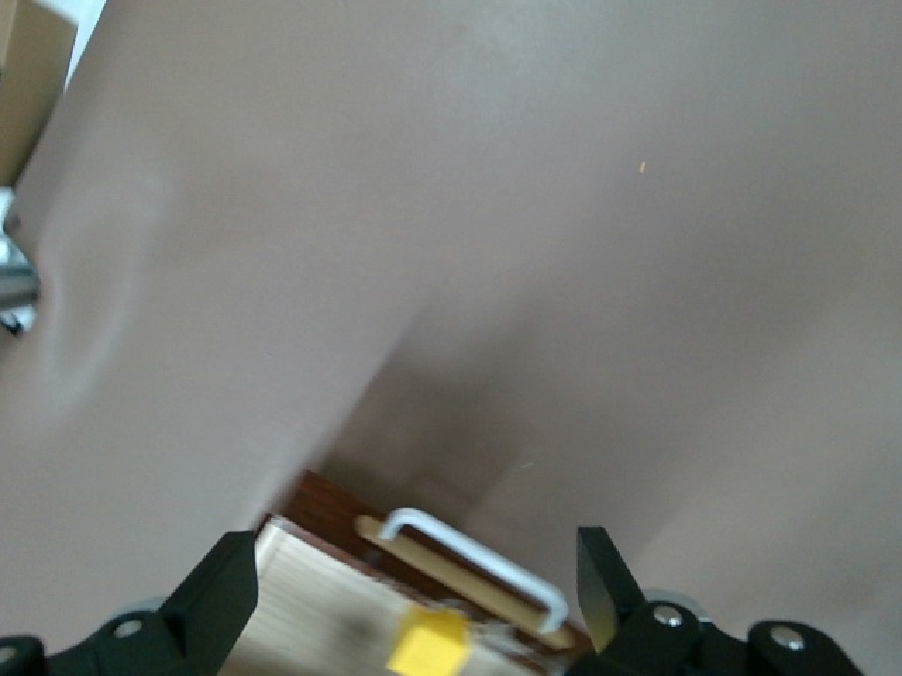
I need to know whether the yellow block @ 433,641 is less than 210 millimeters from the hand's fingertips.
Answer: no
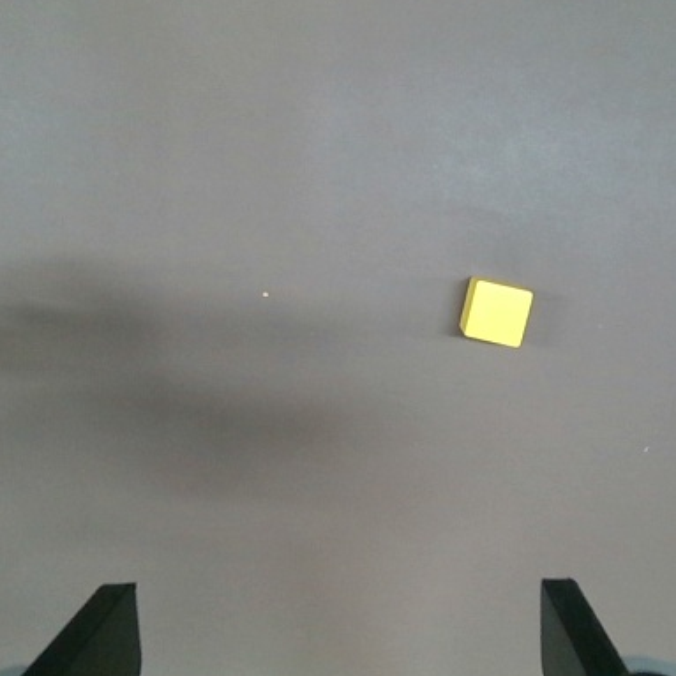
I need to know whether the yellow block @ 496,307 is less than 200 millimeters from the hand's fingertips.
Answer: no
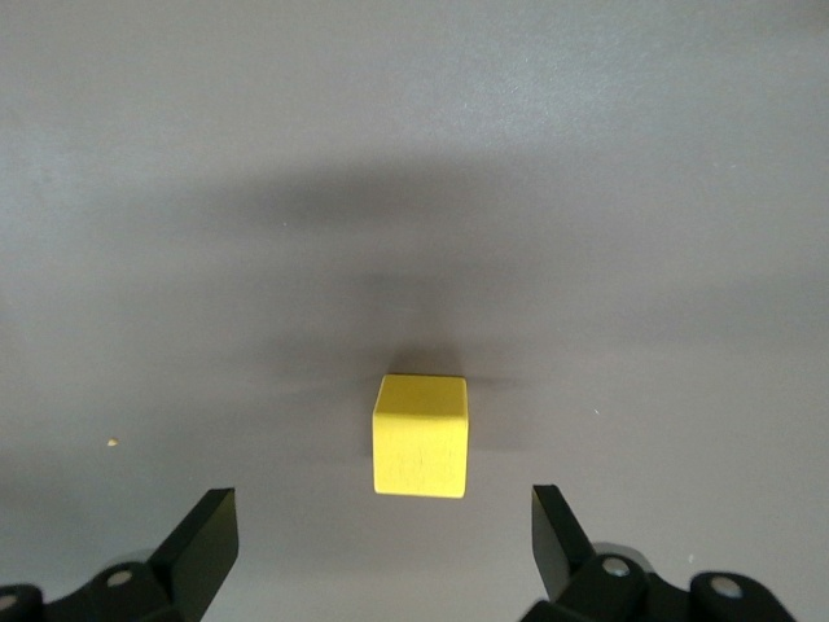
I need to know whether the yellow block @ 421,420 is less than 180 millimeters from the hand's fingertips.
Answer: yes
